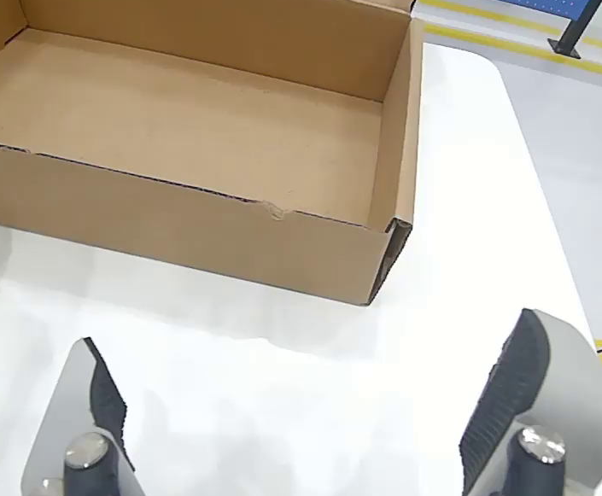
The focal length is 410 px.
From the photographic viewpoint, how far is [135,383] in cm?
18.3

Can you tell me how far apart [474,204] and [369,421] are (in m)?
0.18

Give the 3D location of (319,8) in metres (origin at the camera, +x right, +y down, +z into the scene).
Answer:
(0.013, -0.175, 0.312)

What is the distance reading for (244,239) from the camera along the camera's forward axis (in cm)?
20.1

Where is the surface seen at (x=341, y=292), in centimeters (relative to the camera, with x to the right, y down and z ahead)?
(2.1, 2.4, 21.4)

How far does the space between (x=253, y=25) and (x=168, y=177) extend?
156 mm

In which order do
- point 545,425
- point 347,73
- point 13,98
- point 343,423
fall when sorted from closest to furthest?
1. point 545,425
2. point 343,423
3. point 13,98
4. point 347,73

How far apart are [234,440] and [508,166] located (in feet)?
0.93

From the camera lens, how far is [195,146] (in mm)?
277

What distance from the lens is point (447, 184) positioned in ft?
0.97

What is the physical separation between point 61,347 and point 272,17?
0.27 metres

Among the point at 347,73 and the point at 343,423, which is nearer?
the point at 343,423

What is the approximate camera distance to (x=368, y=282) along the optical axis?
0.20 metres

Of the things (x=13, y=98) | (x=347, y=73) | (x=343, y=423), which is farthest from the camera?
(x=347, y=73)

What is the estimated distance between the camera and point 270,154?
279 mm

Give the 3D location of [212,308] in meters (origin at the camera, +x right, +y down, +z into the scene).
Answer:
(-0.046, 0.032, 0.211)

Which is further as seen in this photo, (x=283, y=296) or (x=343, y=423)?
(x=283, y=296)

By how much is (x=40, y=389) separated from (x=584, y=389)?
20.5cm

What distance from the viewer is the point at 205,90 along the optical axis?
0.32m

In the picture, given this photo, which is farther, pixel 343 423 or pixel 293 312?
pixel 293 312

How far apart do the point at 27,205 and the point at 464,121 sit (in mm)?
324

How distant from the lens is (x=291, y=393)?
185 mm

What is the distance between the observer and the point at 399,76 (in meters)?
0.29
